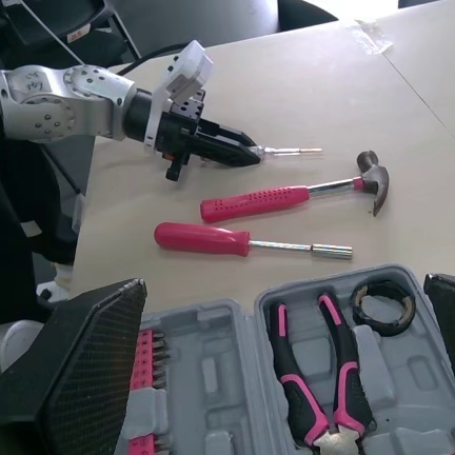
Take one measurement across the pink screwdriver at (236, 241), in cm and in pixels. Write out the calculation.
Actual size ≈ 17.8 cm
Edges: (154, 233), (351, 253)
Apparent size = √((351 − 154)² + (253 − 233)²) = 198 px
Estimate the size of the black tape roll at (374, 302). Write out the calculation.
Actual size ≈ 4.3 cm
Edges: (353, 292), (411, 320)
Apparent size = √((411 − 353)² + (320 − 292)²) = 64 px
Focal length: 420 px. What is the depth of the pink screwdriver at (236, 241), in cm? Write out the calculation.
Distance = focal length × actual size ÷ apparent size = 420 × 17.8 ÷ 198 = 37.8 cm
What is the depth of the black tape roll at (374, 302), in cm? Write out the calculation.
Distance = focal length × actual size ÷ apparent size = 420 × 4.3 ÷ 64 = 28.2 cm
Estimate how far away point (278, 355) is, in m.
0.274
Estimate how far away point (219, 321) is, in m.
0.302
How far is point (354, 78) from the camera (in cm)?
55.7
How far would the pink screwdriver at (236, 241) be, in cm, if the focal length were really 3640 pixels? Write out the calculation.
Distance = focal length × actual size ÷ apparent size = 3640 × 17.8 ÷ 198 = 327.2 cm
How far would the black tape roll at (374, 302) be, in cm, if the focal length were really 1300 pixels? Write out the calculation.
Distance = focal length × actual size ÷ apparent size = 1300 × 4.3 ÷ 64 = 87.3 cm
